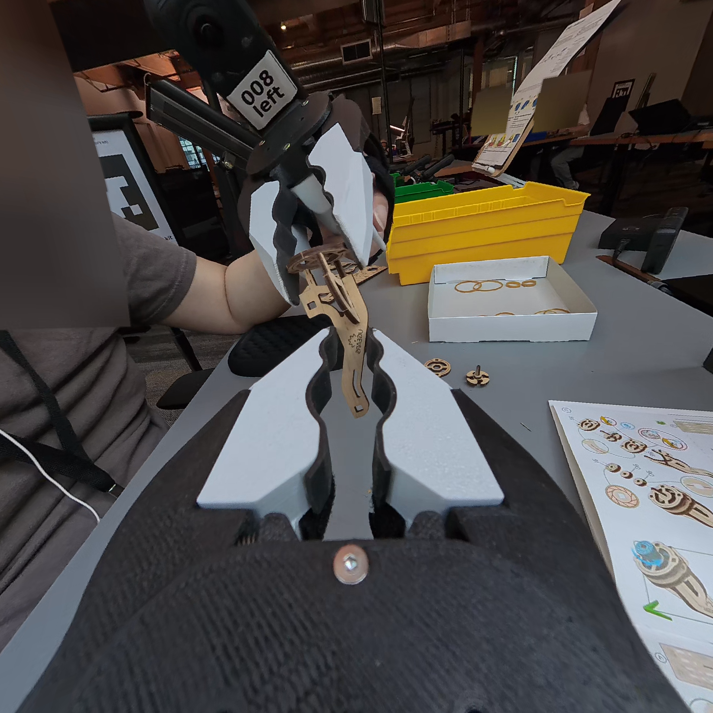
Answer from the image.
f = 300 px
In the depth comparison of the instruction sheet near (636,482) and the yellow bin near (482,231), the closer one is the instruction sheet.
Of the spot at pixel (597,486) and the spot at pixel (224,205), the one nearer the lens is the spot at pixel (597,486).
Going straight from the instruction sheet near (636,482) to the yellow bin near (482,231) covers 38.9 cm.
The estimated distance from the spot at pixel (224,205) to the spot at pixel (444,489) is 158.4 cm.
The spot at pixel (407,291) appears at a camera distance of 50.8 cm.
The camera's distance to the spot at pixel (153,176) comes out to 68.9 cm.
The camera sees the spot at pixel (83,32) at a depth of 364.9 cm.
